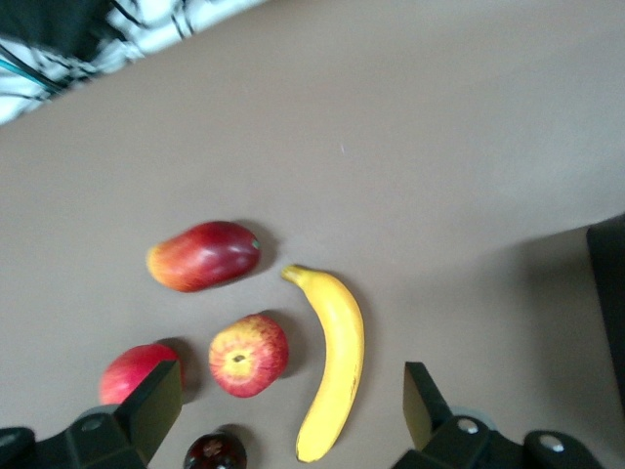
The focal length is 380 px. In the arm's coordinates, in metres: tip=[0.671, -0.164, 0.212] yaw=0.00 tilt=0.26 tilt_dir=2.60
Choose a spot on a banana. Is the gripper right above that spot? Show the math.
Banana: at (337, 310)
Where the gripper would land: (349, 314)
Gap right in the image ≈ -0.011 m
Gap up in the image ≈ 0.005 m
Image right, in the arm's axes = (cos(yaw), sin(yaw)) = (cos(0.00), sin(0.00)) = (1.000, 0.000)
Image up, in the arm's axes = (-sin(yaw), cos(yaw)) = (0.000, 1.000)
Move = gap right × image right + gap up × image up = -0.011 × (1.000, 0.000) + 0.005 × (0.000, 1.000) = (-0.011, 0.005) m
Goal = tip + move = (0.671, -0.164) + (-0.011, 0.005) = (0.660, -0.159) m
Distance to move = √((-0.011)² + 0.005²) = 0.012 m
Lined up (within 0.02 m)? 0.012 < 0.02, so yes
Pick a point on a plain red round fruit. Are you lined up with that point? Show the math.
Plain red round fruit: at (133, 365)
Where the gripper would land: (349, 314)
Gap right in the image ≈ -0.211 m
Gap up in the image ≈ -0.050 m
Image right, in the arm's axes = (cos(yaw), sin(yaw)) = (cos(0.00), sin(0.00)) = (1.000, 0.000)
Image up, in the arm's axes = (-sin(yaw), cos(yaw)) = (0.000, 1.000)
Move = gap right × image right + gap up × image up = -0.211 × (1.000, 0.000) + (-0.050) × (0.000, 1.000) = (-0.211, -0.050) m
Goal = tip + move = (0.671, -0.164) + (-0.211, -0.050) = (0.460, -0.214) m
Distance to move = √((-0.211)² + (-0.050)²) = 0.217 m
Lined up (within 0.02 m)? 0.217 ≥ 0.02, so no
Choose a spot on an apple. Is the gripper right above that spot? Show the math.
Apple: at (248, 354)
Where the gripper would land: (349, 314)
Gap right in the image ≈ -0.088 m
Gap up in the image ≈ -0.032 m
Image right, in the arm's axes = (cos(yaw), sin(yaw)) = (cos(0.00), sin(0.00)) = (1.000, 0.000)
Image up, in the arm's axes = (-sin(yaw), cos(yaw)) = (0.000, 1.000)
Move = gap right × image right + gap up × image up = -0.088 × (1.000, 0.000) + (-0.032) × (0.000, 1.000) = (-0.088, -0.032) m
Goal = tip + move = (0.671, -0.164) + (-0.088, -0.032) = (0.583, -0.196) m
Distance to move = √((-0.088)² + (-0.032)²) = 0.094 m
Lined up (within 0.02 m)? 0.094 ≥ 0.02, so no
